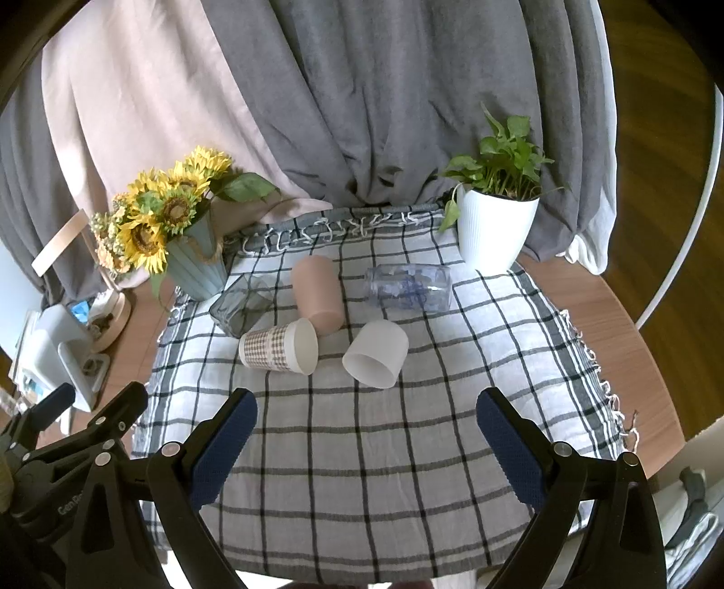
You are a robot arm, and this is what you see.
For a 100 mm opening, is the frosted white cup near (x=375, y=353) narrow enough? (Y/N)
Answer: Y
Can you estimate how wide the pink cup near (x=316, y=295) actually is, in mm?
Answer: 67 mm
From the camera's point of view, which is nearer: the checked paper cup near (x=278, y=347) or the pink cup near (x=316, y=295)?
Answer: the checked paper cup
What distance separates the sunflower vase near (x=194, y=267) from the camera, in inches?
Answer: 16.6 in
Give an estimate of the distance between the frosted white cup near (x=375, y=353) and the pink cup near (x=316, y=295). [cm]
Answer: 12.9 cm
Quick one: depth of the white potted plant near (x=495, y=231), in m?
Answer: 0.382 m
